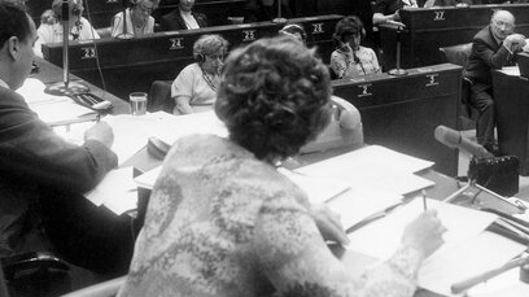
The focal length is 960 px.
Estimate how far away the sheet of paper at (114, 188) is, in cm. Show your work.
Opposite edges: (84, 197), (138, 197)
True span ≈ 16.6 cm
Span in pixels = 138 - 84 = 54 px
Distance from the camera = focal length * true span / span in pixels = 960 * 16.6 / 54 = 295.1 cm
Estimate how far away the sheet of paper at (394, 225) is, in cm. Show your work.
Opposite edges: (348, 243), (496, 217)
True span ≈ 39.3 cm
Span in pixels = sqrt((496 - 348)^2 + (243 - 217)^2) = 150 px
Distance from the camera = focal length * true span / span in pixels = 960 * 39.3 / 150 = 251.5 cm
